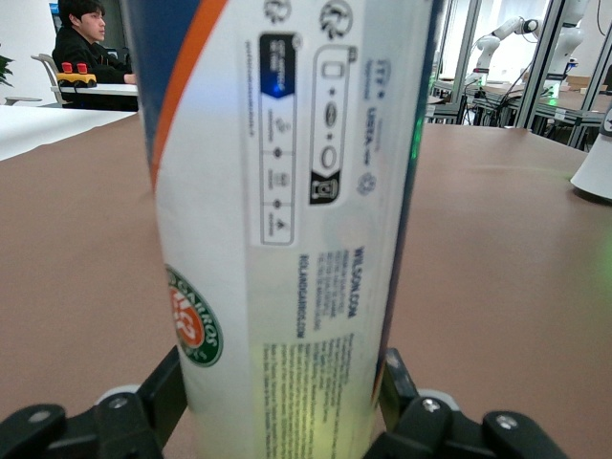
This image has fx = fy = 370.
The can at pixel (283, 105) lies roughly 0.130 metres from the fingertips.
